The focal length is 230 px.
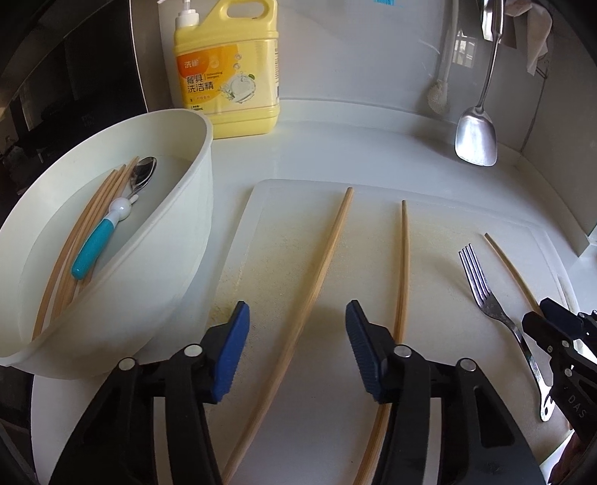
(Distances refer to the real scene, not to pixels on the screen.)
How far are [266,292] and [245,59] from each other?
27.4 cm

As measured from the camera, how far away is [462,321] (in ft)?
0.393

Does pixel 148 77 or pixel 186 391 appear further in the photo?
pixel 148 77

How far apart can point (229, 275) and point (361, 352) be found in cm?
9.6

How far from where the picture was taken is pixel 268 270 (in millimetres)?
148

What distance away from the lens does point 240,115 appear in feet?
0.914

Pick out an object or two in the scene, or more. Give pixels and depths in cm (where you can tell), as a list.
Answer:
- spoon (143, 174): 19.1 cm
- metal spatula (476, 140): 26.3 cm
- yellow detergent bottle (227, 73): 22.8 cm
- metal fork (483, 288): 13.1 cm
- blue-handled utensil (96, 248)
- white bowl (183, 237): 11.2 cm

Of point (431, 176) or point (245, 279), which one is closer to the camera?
point (245, 279)

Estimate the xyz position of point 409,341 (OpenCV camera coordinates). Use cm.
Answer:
(6.4, 5.6, 11.5)

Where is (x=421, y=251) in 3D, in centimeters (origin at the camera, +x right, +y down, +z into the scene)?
(9.3, 0.6, 15.8)

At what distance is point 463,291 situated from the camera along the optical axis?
13.5cm

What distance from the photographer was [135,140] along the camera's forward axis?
0.218 m

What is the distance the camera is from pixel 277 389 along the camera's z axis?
0.101 m

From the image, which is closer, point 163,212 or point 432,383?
point 432,383

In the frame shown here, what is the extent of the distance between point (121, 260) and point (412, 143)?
1.272 feet

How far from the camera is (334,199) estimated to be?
0.639 ft

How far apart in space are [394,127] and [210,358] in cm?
41.3

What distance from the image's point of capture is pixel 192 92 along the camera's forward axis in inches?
9.53
